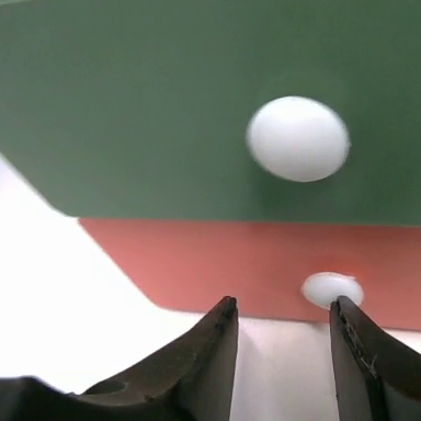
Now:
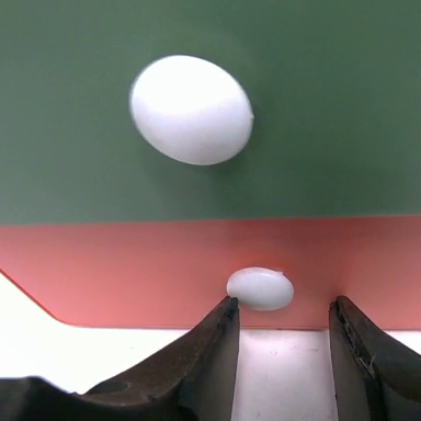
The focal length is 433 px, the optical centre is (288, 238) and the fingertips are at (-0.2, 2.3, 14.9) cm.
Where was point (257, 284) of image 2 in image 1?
[329, 287]
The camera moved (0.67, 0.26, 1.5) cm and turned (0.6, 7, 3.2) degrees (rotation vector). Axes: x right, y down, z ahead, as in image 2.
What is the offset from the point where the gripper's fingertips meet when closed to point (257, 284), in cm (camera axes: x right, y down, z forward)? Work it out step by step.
Same point in image 1: (329, 287)
Lens distortion: small
With the camera's turn undone = (329, 287) rotated by (-0.6, -7, -3.2) degrees = (279, 290)
Parallax in x = 279 - 257 = 22 px
Pixels from centre = 279 - 288 = -9 px
Depth = (focal length × move right - pixels from centre × move ahead) / parallax = (433 × 0.67 - (-9) × 1.5) / 22 = (290.11 - (-13.5)) / 22 = 303.61 / 22 = 13.8 cm
Right of the camera = (x - centre x) × depth / focal length = (257 - 288) × 13.8 / 433 = -1.0 cm
Down from the camera = (y - centre y) × depth / focal length = (284 - 238) × 13.8 / 433 = 1.5 cm
From the fingertips = (right, down, depth) - fingertips = (-1.0, 1.5, 13.8) - (-0.2, 2.3, 14.9) = (-0.8, -0.8, -1.1) cm
Would closing now pinch that exact spot? maybe
